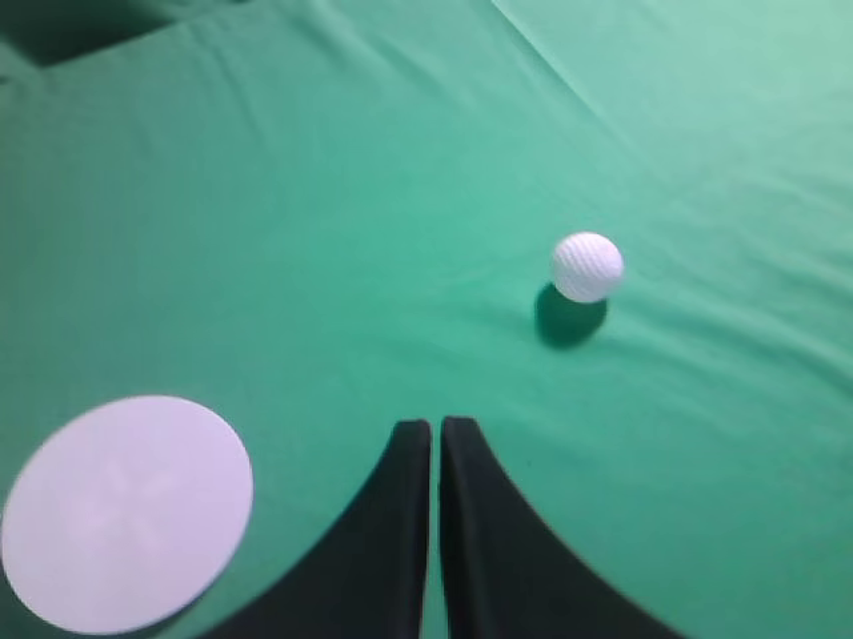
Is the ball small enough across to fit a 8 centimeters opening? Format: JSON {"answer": true}
